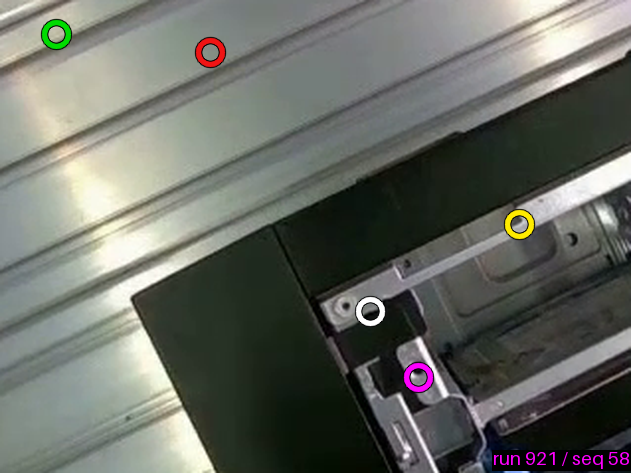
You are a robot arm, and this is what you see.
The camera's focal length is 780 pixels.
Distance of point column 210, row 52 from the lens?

Approximately 14.2 in.

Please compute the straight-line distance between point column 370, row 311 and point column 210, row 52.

Somewhere around 8.3 in.

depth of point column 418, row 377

7.5 in from the camera.

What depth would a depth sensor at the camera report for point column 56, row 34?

It's roughly 14.4 in from the lens.

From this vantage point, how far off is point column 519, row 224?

Its depth is about 7.1 in.

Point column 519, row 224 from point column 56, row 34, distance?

Close to 10.2 in.

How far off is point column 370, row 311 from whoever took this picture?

Estimated at 7.2 in.

